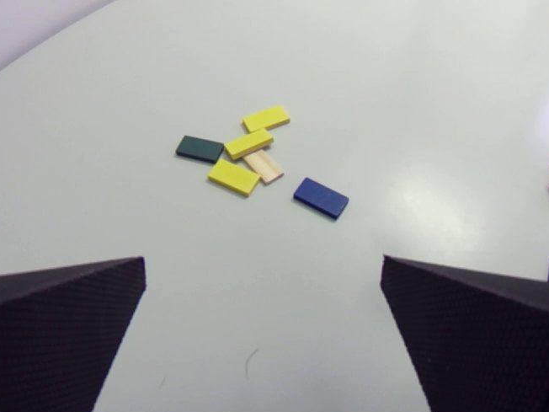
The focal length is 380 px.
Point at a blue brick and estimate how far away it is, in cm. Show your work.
Pixel: (322, 197)
Edge pixels: (298, 186), (343, 210)
Size in the image = √((343 - 298)² + (210 - 186)²) = 51 px
True size ≈ 4.2 cm
Depth = focal length · true size / size in the image = 380 · 4.2 / 51 = 31.3 cm
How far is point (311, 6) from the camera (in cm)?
50.8
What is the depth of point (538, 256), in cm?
26.3
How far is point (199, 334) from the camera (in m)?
0.254
